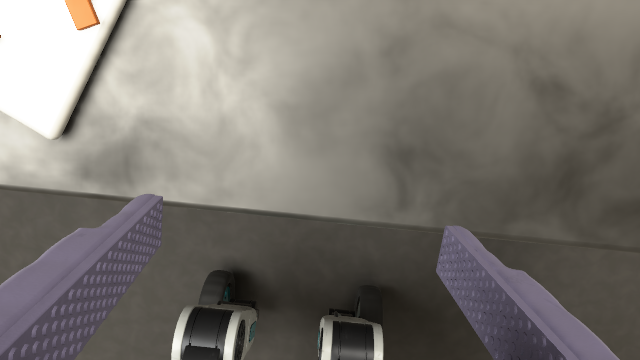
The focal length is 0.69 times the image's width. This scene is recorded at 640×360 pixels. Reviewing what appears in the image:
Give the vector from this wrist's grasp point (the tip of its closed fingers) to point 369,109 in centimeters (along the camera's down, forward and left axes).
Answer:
(-7.8, 12.7, -4.4)

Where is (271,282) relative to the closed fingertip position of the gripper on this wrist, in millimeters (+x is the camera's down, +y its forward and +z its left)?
(263, 1050, 129)

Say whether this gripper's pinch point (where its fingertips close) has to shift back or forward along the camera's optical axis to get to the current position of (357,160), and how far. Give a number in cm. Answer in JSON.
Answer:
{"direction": "forward", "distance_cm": 13.8}

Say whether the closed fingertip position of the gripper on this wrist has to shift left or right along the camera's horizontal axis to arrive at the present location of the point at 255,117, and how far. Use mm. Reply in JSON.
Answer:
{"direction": "left", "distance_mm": 42}

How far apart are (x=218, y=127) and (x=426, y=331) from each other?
1.115 m

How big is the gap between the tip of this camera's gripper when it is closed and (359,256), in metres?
1.043

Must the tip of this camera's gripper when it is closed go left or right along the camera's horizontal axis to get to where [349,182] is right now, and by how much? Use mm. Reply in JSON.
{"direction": "right", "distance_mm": 30}

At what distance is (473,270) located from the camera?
173mm

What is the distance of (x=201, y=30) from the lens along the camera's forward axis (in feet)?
1.064

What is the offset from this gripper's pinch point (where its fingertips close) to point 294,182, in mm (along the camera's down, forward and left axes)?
(-23, 144, 13)

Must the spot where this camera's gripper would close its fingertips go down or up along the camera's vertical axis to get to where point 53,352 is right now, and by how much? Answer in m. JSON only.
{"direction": "down", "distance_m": 0.018}

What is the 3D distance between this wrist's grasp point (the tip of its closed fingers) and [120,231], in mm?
81

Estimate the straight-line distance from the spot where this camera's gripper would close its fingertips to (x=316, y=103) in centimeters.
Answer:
15.2

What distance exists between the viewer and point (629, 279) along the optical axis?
47.81 inches

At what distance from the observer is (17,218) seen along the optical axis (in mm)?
1236

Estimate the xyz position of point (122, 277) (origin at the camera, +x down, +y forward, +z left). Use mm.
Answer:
(34, 155, 69)

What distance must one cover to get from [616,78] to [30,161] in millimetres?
448

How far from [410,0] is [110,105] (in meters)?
0.235

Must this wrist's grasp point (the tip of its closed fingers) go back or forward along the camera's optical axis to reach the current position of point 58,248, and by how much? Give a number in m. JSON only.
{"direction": "back", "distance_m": 0.071}

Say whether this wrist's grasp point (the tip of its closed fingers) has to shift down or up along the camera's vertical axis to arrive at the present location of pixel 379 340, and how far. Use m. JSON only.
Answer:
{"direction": "down", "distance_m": 0.257}
